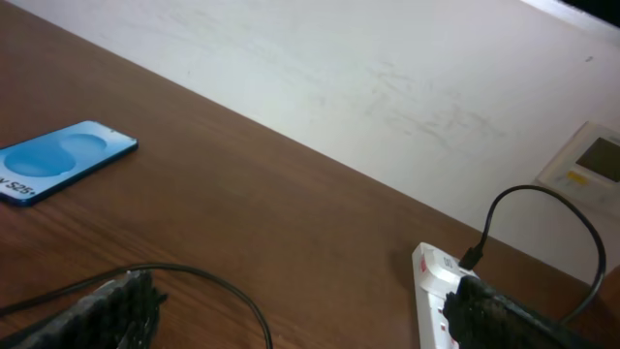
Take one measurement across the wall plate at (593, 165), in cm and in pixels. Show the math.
Physical size ≈ 12.8 cm
Edges: (576, 199), (611, 130)
Apparent size = √((611 - 576)² + (199 - 130)²) = 77 px
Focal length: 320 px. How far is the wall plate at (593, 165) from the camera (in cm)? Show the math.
Depth = focal length · physical size / apparent size = 320 · 12.8 / 77 = 53.2 cm
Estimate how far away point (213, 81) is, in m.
0.625
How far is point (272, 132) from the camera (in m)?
0.630
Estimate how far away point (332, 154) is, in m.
0.637
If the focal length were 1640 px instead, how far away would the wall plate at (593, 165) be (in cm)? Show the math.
Depth = focal length · physical size / apparent size = 1640 · 12.8 / 77 = 272.6 cm
